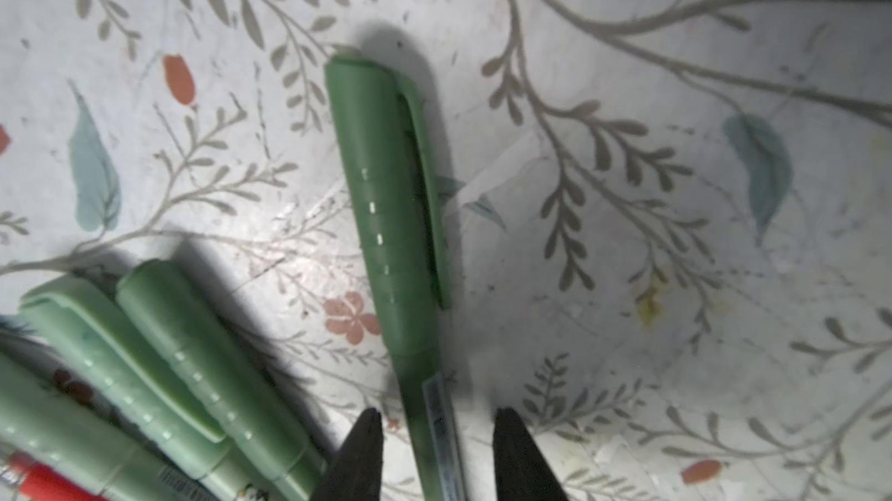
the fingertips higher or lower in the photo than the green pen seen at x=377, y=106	lower
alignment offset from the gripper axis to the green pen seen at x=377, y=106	0.5 inches left, then 2.9 inches up
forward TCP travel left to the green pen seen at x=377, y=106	0.3 inches
